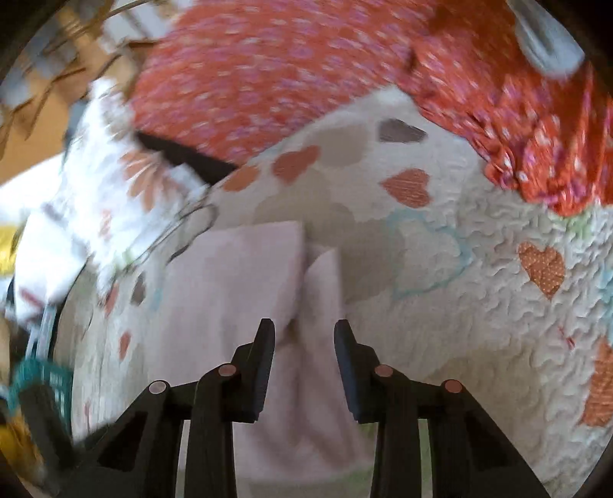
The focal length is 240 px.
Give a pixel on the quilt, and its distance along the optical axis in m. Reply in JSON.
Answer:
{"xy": [479, 268], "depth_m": 0.160}

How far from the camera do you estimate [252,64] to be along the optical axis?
300mm

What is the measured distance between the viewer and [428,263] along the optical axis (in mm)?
187

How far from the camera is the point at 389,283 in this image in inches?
7.72

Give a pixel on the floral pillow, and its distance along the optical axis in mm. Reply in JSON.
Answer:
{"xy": [115, 199], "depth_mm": 360}

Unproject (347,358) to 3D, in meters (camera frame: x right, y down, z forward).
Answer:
(0.017, 0.036, 0.084)

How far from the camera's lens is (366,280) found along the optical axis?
208mm

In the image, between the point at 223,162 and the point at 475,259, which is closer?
the point at 475,259

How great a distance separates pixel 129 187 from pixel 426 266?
1.652 feet

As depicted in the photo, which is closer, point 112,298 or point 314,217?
point 314,217

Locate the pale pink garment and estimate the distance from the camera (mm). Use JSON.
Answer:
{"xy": [238, 276], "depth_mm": 237}

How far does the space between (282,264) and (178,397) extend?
0.548 feet

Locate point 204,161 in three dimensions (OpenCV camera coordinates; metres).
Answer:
(-0.210, -0.216, 0.437)

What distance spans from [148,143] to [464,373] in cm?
60.3

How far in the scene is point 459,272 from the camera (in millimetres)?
169

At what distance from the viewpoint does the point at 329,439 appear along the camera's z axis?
0.13m

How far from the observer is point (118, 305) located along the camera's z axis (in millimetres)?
414

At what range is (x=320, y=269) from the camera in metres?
0.21

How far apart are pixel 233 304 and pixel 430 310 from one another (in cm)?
17.7

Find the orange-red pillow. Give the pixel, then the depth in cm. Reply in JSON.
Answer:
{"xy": [268, 69], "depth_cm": 31.3}

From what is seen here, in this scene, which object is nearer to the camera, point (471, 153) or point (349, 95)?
point (471, 153)
